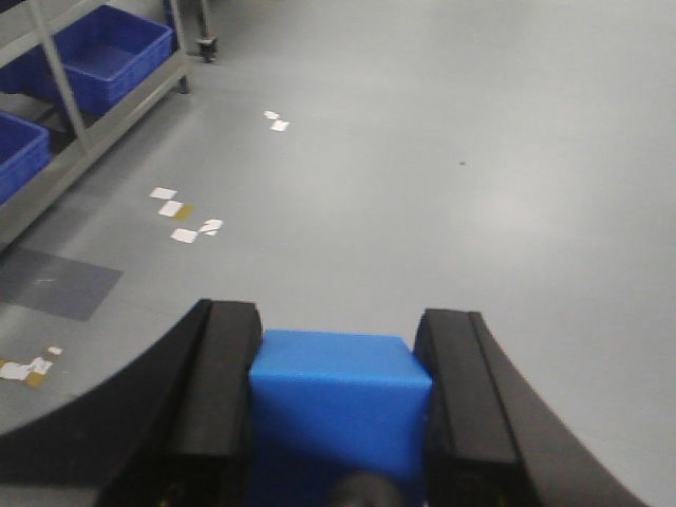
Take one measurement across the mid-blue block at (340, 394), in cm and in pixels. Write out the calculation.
Actual size ≈ 3.2 cm
Edge pixels: (338, 484), (342, 334)
Apparent size = √((342 − 338)² + (484 − 334)²) = 150 px
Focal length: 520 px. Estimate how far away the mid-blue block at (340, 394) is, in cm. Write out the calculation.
Distance from the camera = focal length × actual size / apparent size = 520 × 3.2 / 150 = 11.1 cm
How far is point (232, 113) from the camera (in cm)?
195.4
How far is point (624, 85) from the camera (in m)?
2.216
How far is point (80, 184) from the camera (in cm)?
161.5
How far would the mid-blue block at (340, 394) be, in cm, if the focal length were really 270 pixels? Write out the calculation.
Distance from the camera = focal length × actual size / apparent size = 270 × 3.2 / 150 = 5.8 cm
